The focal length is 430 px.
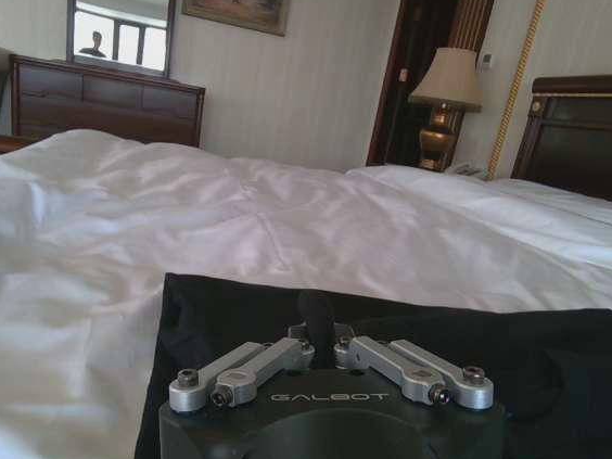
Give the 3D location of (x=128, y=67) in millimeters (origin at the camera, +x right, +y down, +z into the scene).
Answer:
(-1305, -1189, 3108)

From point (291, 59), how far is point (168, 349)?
3533mm

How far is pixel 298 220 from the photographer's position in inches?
30.22

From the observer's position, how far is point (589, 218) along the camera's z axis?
3.405 ft

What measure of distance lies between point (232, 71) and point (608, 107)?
252.5 cm

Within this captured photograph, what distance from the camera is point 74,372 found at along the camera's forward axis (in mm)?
279

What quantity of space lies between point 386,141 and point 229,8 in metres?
1.70

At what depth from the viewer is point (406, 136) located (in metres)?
3.84

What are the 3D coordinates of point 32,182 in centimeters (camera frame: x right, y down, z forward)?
(-38.0, -6.5, 57.9)

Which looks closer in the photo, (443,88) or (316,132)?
(443,88)

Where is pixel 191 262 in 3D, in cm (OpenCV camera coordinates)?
(-14.3, 4.1, 52.9)

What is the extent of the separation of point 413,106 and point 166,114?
211.1 cm

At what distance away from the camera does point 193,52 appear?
325.8 cm

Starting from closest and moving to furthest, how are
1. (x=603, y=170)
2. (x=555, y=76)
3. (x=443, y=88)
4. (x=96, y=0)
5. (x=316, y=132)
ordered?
(x=603, y=170) → (x=555, y=76) → (x=443, y=88) → (x=96, y=0) → (x=316, y=132)

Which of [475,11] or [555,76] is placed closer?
[555,76]

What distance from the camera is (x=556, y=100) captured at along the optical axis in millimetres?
2129

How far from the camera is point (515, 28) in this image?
2451 mm

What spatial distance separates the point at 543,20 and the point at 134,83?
2.42 metres

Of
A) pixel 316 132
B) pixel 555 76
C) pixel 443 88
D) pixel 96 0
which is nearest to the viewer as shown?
pixel 555 76

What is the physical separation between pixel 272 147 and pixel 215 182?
280.6cm

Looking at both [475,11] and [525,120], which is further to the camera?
[475,11]

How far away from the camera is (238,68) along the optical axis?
3.40m

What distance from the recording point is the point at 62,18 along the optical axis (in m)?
2.91
